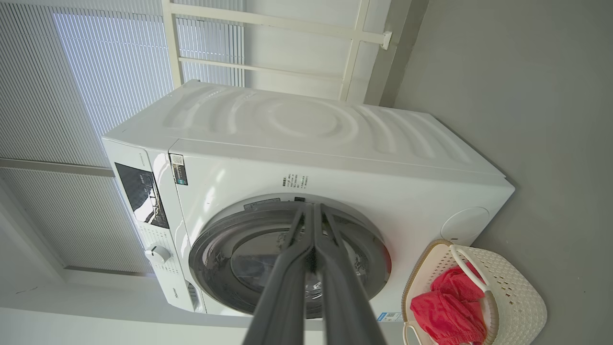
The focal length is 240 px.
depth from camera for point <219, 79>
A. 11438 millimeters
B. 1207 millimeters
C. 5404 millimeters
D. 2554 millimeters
B
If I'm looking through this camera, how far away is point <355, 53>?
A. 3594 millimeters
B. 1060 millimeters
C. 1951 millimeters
B
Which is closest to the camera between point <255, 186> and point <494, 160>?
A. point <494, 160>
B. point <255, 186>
B
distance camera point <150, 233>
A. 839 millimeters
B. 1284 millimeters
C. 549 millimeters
C
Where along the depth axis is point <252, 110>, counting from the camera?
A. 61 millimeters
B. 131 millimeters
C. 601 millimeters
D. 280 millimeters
C
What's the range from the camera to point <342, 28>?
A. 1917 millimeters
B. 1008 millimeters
B
